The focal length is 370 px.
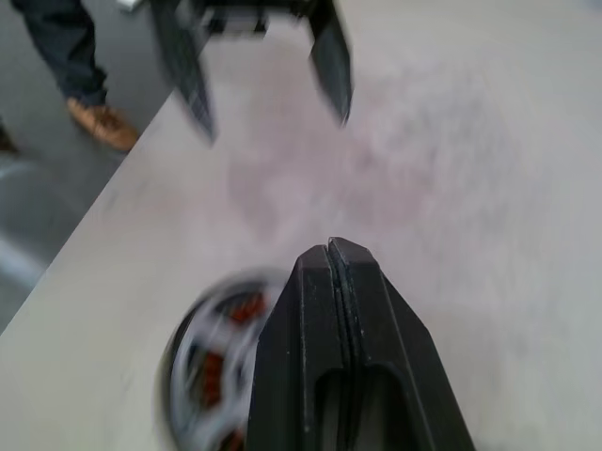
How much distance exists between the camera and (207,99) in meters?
0.18

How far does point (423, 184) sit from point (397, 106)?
0.263 feet

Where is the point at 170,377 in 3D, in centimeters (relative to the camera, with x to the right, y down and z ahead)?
(-5.4, 6.4, 15.5)

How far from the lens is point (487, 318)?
0.22 m

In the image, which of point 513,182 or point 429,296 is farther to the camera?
point 513,182

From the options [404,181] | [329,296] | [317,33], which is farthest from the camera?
[404,181]

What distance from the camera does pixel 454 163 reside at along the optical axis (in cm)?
28.7

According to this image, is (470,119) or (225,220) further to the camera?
(470,119)

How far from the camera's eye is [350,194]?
0.25 meters

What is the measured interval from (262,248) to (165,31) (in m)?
0.12

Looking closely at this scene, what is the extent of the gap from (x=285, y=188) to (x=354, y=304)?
177 mm

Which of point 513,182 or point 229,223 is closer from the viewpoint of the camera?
point 229,223

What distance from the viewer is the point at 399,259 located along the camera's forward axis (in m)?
0.23

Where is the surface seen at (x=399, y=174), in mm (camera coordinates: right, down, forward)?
(73, -37, 266)

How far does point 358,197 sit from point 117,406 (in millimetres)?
179

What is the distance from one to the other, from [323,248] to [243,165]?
164mm

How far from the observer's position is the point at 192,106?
0.577ft

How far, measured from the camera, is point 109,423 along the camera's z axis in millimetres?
161

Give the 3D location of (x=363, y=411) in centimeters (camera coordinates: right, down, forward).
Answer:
(1.1, 3.2, 6.3)

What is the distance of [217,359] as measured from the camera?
160mm

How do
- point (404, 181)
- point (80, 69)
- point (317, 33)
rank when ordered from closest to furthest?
point (317, 33) → point (404, 181) → point (80, 69)

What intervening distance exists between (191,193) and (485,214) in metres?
0.20

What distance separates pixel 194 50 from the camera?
175 mm
